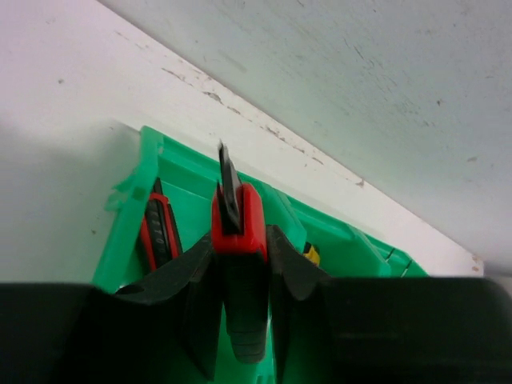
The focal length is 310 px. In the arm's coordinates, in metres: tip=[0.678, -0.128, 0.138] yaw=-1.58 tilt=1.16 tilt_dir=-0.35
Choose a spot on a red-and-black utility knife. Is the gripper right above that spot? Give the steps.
Red-and-black utility knife: pixel (238, 238)
Going straight down, the gripper lands at: (167, 237)
Gap right in the image: about -0.031 m, ignoring height (the point only appears right of the landing spot because of the viewpoint)
Gap up in the image: about -0.005 m
Image right, in the arm's axes = (cos(yaw), sin(yaw)) = (cos(-1.58), sin(-1.58)) = (-0.009, -1.000)
Image up, in the arm's axes = (-sin(yaw), cos(yaw)) = (1.000, -0.009)
Move = gap right * image right + gap up * image up = -0.031 * (-0.009, -1.000) + (-0.005) * (1.000, -0.009) = (-0.005, 0.031) m
Goal = tip + move = (0.678, -0.128) + (-0.005, 0.031) = (0.673, -0.097) m
Distance to move = sqrt((-0.005)^2 + 0.031^2) = 0.031 m
Lined up (within 0.02 m)? 0.031 >= 0.02, so no
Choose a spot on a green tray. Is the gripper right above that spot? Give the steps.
Green tray: pixel (189, 175)
Going straight down, the gripper lands at: (167, 237)
Gap right in the image: about 0.011 m
Gap up in the image: about 0.045 m
Image right, in the arm's axes = (cos(yaw), sin(yaw)) = (cos(-1.58), sin(-1.58)) = (-0.009, -1.000)
Image up, in the arm's axes = (-sin(yaw), cos(yaw)) = (1.000, -0.009)
Move = gap right * image right + gap up * image up = 0.011 * (-0.009, -1.000) + 0.045 * (1.000, -0.009) = (0.045, -0.011) m
Goal = tip + move = (0.678, -0.128) + (0.045, -0.011) = (0.723, -0.139) m
Distance to move = sqrt(0.045^2 + (-0.011)^2) = 0.046 m
Lined up (within 0.02 m)? 0.046 >= 0.02, so no
